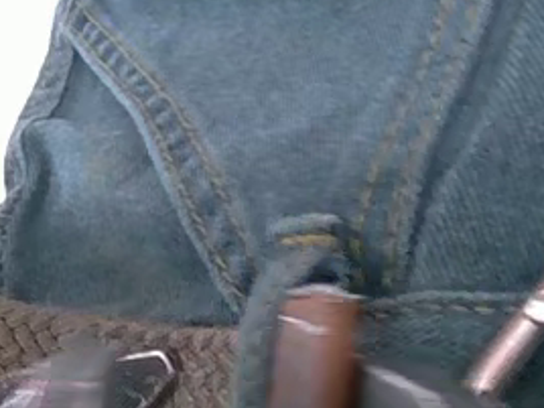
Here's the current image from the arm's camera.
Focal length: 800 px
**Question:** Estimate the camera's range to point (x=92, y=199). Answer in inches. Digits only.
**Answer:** 7.5

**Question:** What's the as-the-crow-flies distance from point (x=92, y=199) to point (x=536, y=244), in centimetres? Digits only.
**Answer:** 10.8

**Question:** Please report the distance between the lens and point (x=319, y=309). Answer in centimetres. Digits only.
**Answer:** 10.7

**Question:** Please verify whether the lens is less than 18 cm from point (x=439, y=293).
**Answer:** Yes.

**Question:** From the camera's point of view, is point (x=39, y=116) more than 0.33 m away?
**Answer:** No.

